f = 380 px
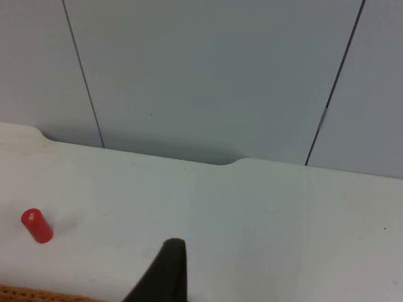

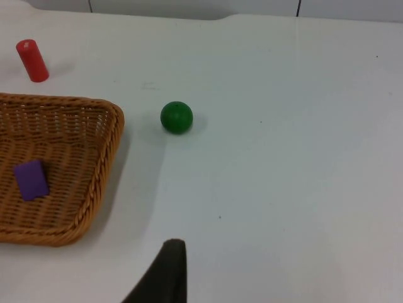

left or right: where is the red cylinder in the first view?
Left.
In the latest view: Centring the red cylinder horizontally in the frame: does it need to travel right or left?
Right.
